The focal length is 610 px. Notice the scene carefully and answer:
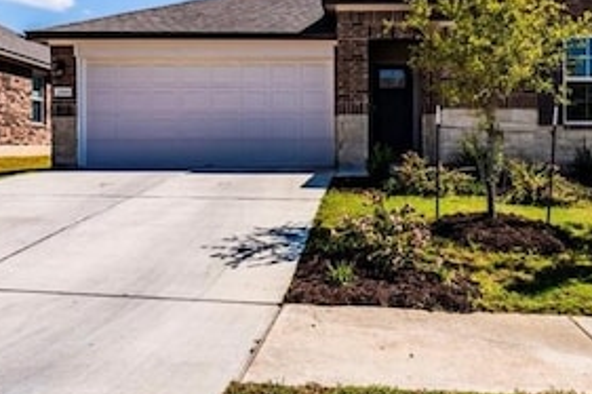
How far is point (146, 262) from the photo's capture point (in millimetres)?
7196

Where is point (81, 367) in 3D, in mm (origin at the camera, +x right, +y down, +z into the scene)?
(-1439, 1147, 4531)

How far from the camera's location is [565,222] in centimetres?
851

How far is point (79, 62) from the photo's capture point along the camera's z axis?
14891 millimetres

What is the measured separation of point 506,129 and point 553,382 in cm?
921

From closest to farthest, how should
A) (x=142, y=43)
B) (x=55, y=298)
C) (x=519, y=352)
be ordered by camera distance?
(x=519, y=352), (x=55, y=298), (x=142, y=43)

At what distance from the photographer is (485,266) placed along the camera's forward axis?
673cm

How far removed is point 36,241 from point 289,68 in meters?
7.81

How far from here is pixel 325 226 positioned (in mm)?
8311

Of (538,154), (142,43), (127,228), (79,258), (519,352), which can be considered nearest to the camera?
(519,352)

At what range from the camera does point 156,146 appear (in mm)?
15120

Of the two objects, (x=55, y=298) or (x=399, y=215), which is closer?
(x=55, y=298)

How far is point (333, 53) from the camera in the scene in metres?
14.1

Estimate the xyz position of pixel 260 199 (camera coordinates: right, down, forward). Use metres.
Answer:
(-0.56, 0.01, 10.56)

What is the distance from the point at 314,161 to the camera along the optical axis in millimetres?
14710

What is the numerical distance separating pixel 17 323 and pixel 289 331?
2.25 meters

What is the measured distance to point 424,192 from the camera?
10444 millimetres

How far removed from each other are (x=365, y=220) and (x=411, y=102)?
7.23m

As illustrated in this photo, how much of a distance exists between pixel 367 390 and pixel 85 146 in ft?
42.0

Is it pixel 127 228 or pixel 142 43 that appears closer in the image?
pixel 127 228

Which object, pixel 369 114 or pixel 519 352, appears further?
pixel 369 114

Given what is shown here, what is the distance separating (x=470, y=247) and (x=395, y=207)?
2.12m

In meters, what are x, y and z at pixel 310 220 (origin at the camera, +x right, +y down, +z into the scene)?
(0.25, 0.31, 8.89)
